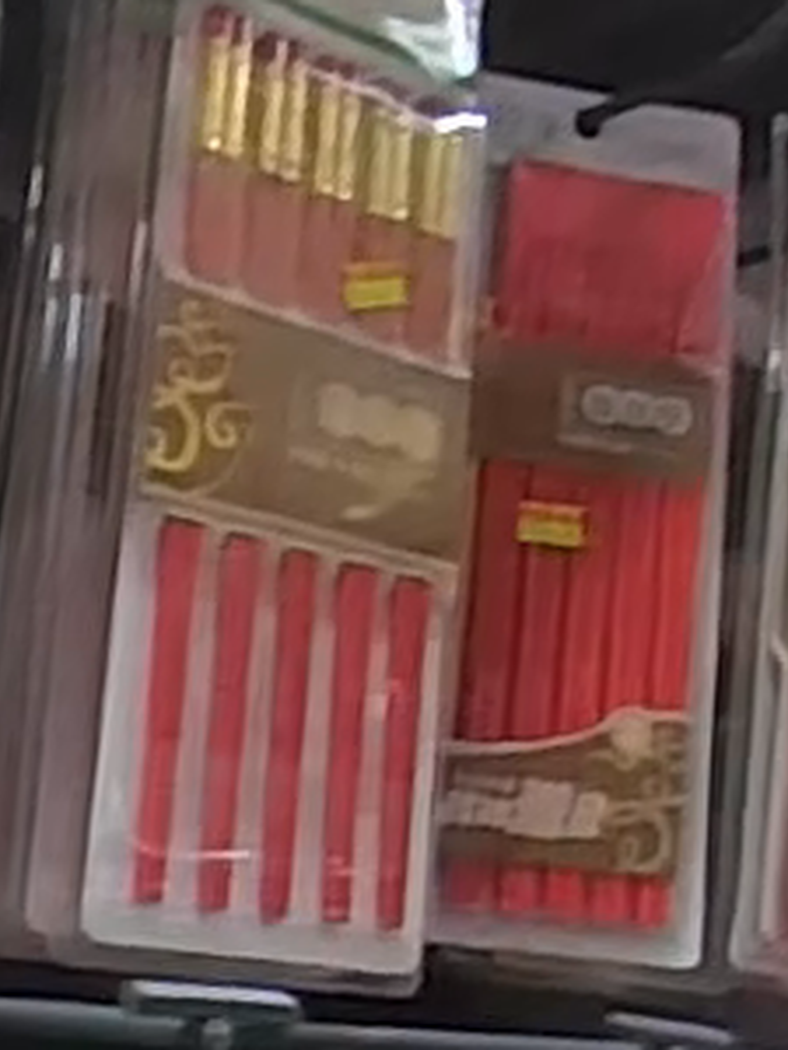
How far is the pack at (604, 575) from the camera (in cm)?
62.4
